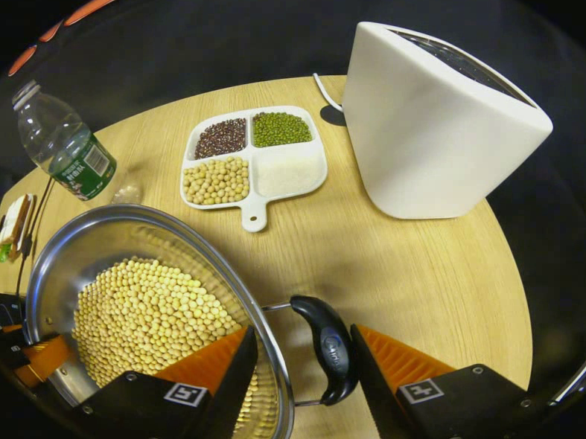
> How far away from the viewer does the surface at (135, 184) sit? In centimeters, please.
Close to 23.4 cm.
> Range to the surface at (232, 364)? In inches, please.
Roughly 3.7 in from the viewpoint.
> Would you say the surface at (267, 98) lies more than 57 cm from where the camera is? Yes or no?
No.
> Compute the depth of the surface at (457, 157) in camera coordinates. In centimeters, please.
Close to 12.3 cm.
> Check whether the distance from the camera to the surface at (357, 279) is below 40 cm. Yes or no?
Yes.
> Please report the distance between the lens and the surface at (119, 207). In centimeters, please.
Around 15.2 cm.
